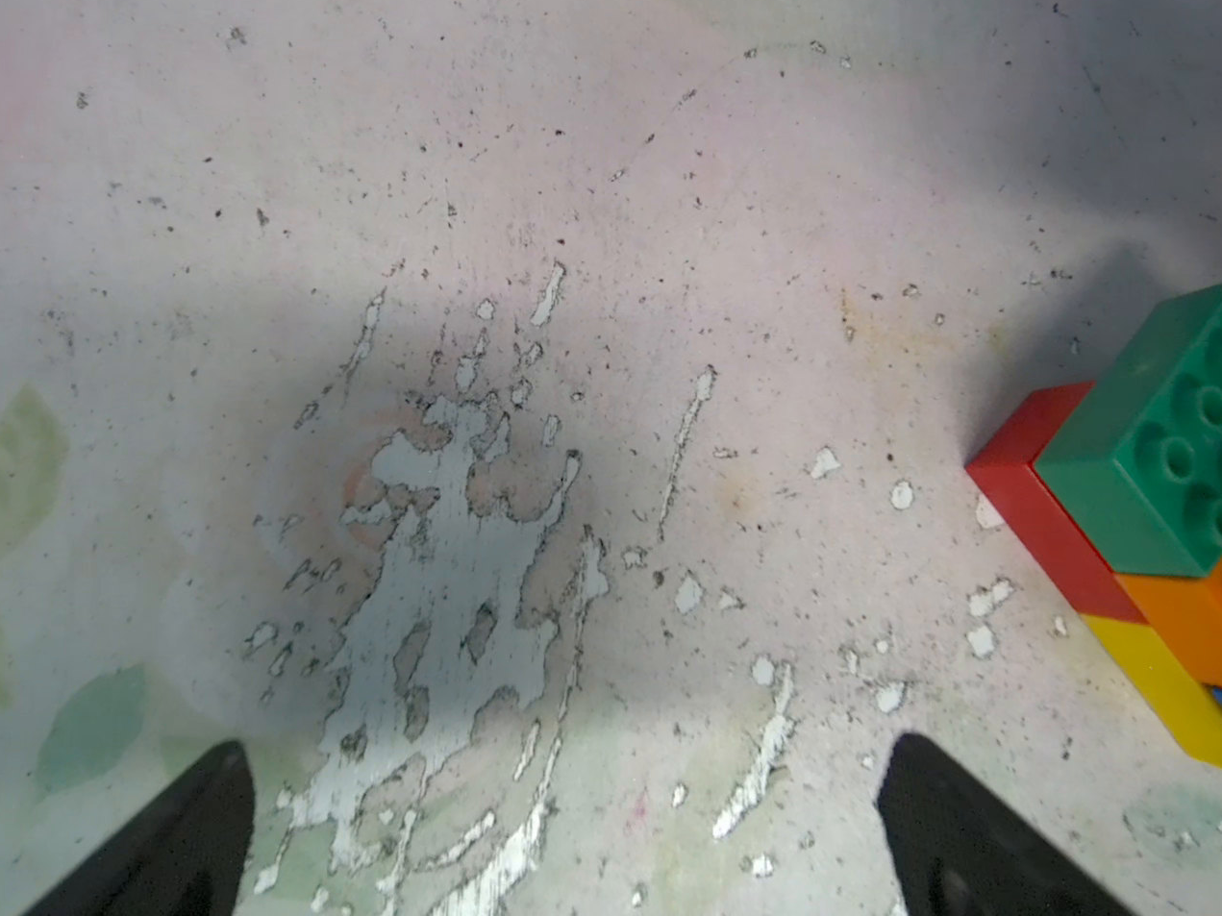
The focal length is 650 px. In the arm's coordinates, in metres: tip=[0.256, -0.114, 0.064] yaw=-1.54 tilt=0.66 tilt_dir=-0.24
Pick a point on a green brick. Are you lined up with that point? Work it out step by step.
Green brick: pixel (1162, 457)
Where the gripper would land, going straight down: (522, 654)
Gap right in the picture ~ 0.126 m
Gap up in the picture ~ 0.039 m
Picture right, in the arm's axes = (cos(yaw), sin(yaw)) = (cos(-1.54), sin(-1.54)) = (0.031, -1.000)
Picture up, in the arm's axes = (-sin(yaw), cos(yaw)) = (1.000, 0.031)
Move = gap right * picture right + gap up * picture up = 0.126 * (0.031, -1.000) + 0.039 * (1.000, 0.031) = (0.043, -0.125) m
New position = tip + move = (0.256, -0.114) + (0.043, -0.125) = (0.299, -0.239) m
Distance to move = sqrt(0.043**2 + (-0.125)**2) = 0.132 m
Lined up (within 0.02 m)? 0.132 >= 0.02, so no
